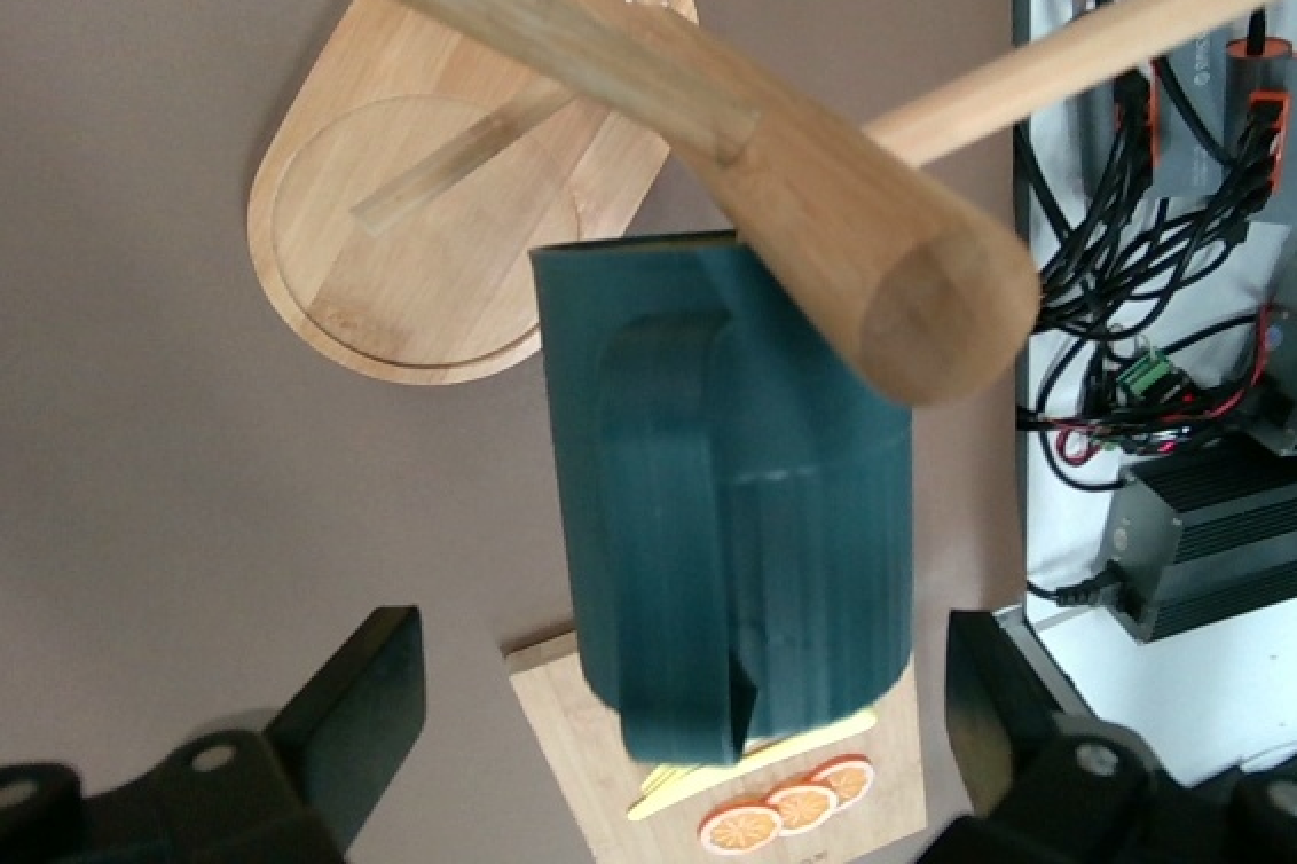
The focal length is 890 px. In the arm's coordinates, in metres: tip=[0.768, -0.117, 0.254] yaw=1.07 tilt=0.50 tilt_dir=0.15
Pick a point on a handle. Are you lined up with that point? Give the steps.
Handle: at (684, 693)
Spot straight below the gripper: (684, 659)
Error right in the image ≈ -0.004 m
Error up in the image ≈ 0.008 m (measured in the arm's xy plane; from this camera angle, the point appears below the landing spot)
Image right, in the arm's axes = (cos(yaw), sin(yaw)) = (cos(1.07), sin(1.07)) = (0.480, 0.877)
Image up, in the arm's axes = (-sin(yaw), cos(yaw)) = (-0.877, 0.480)
Move = error right × image right + error up × image up = -0.004 × (0.480, 0.877) + 0.008 × (-0.877, 0.480) = (-0.009, 0.000) m
New position = tip + move = (0.768, -0.117) + (-0.009, 0.000) = (0.759, -0.117) m
Distance to move = √((-0.009)² + 0.000²) = 0.009 m
Lined up (within 0.02 m)? 0.009 < 0.02, so yes
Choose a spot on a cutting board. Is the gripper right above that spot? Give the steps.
Cutting board: at (578, 732)
Spot straight below the gripper: (684, 659)
Error right in the image ≈ -0.012 m
Error up in the image ≈ -0.322 m
Image right, in the arm's axes = (cos(yaw), sin(yaw)) = (cos(1.07), sin(1.07)) = (0.480, 0.877)
Image up, in the arm's axes = (-sin(yaw), cos(yaw)) = (-0.877, 0.480)
Move = error right × image right + error up × image up = -0.012 × (0.480, 0.877) + (-0.322) × (-0.877, 0.480) = (0.277, -0.165) m
New position = tip + move = (0.768, -0.117) + (0.277, -0.165) = (1.045, -0.282) m
Distance to move = √(0.277² + (-0.165)²) = 0.322 m
Lined up (within 0.02 m)? 0.322 ≥ 0.02, so no
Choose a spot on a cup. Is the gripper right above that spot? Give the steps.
Cup: at (729, 464)
Spot straight below the gripper: (684, 659)
Error right in the image ≈ 0.011 m
Error up in the image ≈ 0.041 m
Image right, in the arm's axes = (cos(yaw), sin(yaw)) = (cos(1.07), sin(1.07)) = (0.480, 0.877)
Image up, in the arm's axes = (-sin(yaw), cos(yaw)) = (-0.877, 0.480)
Move = error right × image right + error up × image up = 0.011 × (0.480, 0.877) + 0.041 × (-0.877, 0.480) = (-0.031, 0.029) m
New position = tip + move = (0.768, -0.117) + (-0.031, 0.029) = (0.737, -0.088) m
Distance to move = √((-0.031)² + 0.029²) = 0.042 m
Lined up (within 0.02 m)? 0.042 ≥ 0.02, so no
